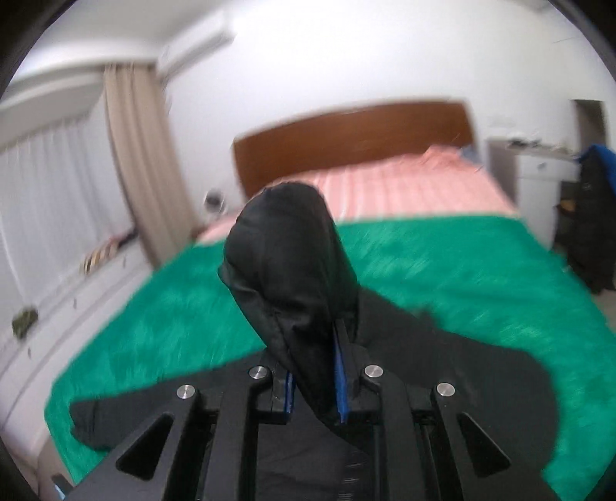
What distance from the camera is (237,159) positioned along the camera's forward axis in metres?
2.048

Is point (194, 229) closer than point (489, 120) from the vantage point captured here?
No

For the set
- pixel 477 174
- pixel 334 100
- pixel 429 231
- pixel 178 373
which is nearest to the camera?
pixel 178 373

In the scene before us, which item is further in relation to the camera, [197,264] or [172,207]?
[172,207]

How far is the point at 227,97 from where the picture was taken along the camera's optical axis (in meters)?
1.817

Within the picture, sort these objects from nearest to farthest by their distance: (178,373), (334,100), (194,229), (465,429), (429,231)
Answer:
1. (465,429)
2. (178,373)
3. (429,231)
4. (334,100)
5. (194,229)

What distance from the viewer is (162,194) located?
1.948 meters

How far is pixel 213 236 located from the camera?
1427 millimetres

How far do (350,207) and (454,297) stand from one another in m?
0.962

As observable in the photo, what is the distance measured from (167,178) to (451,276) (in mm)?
2508

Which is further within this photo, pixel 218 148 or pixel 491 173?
pixel 218 148

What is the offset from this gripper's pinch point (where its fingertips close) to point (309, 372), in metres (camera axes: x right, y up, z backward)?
(-0.002, -0.005, 0.044)

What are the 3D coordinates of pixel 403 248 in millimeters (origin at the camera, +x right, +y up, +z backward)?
(312, 53, -761)

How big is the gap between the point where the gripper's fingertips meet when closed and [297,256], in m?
0.058

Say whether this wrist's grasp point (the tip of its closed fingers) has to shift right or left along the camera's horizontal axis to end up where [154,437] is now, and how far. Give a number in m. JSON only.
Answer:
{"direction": "left", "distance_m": 0.047}

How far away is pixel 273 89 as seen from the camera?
173.8 centimetres

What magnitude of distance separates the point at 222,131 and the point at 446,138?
2073 mm

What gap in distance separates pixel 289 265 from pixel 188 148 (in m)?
2.747

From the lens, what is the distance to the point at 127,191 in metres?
1.556

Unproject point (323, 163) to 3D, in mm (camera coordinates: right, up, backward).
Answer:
(109, 843, -1890)

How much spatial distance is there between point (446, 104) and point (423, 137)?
1.350ft

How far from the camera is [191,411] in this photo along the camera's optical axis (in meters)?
0.054

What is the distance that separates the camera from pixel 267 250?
8.6cm

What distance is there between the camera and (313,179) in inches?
69.56

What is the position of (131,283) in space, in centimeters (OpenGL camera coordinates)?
(-166.3, -17.9, -175.5)

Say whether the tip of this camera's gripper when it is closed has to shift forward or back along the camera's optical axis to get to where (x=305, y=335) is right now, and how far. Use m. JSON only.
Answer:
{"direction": "back", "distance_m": 0.044}

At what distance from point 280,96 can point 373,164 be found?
3.522 ft
